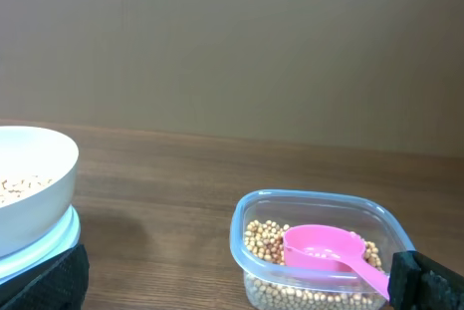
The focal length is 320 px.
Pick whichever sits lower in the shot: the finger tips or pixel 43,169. The finger tips.
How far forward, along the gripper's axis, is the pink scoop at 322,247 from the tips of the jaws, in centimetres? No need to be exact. About 18 centimetres.
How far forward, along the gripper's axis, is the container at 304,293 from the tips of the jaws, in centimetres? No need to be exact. About 12 centimetres.
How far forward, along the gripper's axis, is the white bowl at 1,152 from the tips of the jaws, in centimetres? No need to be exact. About 25 centimetres.
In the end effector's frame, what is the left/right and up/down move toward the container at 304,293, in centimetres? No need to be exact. 5 centimetres to the right / 15 centimetres down.
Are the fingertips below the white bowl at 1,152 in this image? Yes.
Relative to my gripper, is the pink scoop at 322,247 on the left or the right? Right.
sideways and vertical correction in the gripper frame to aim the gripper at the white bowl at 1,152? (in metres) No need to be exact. 0.27 metres to the left / 0.08 metres down.
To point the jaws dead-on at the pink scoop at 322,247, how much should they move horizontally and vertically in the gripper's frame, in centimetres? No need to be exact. 8 centimetres to the right / 15 centimetres down.
